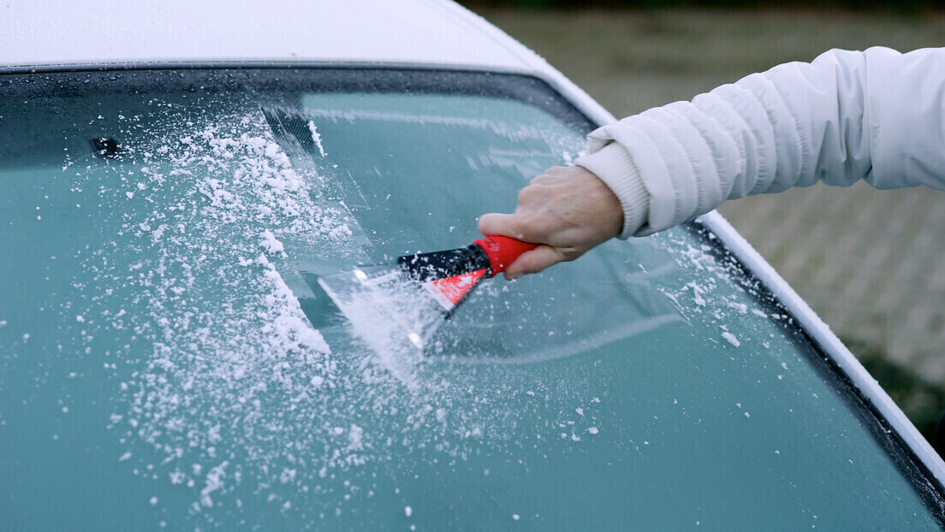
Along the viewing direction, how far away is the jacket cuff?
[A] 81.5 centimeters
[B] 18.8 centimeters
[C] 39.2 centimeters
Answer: A
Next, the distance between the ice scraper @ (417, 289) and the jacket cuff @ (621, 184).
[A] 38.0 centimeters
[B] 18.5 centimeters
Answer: B
